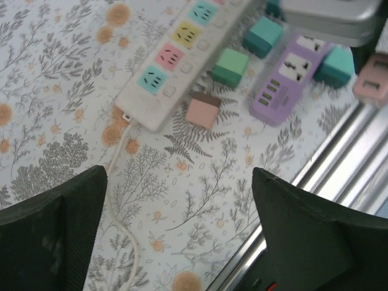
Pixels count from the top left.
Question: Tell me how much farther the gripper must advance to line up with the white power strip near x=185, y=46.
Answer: around 26.5 cm

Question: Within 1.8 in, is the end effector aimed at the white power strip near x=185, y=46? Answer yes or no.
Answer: no

